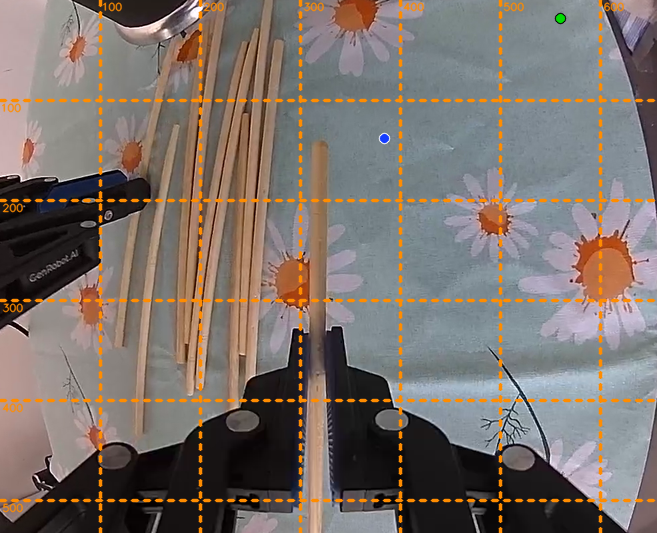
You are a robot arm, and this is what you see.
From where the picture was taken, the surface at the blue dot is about 170 mm away.
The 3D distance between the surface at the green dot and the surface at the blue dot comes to 102 mm.
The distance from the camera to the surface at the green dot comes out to 135 mm.
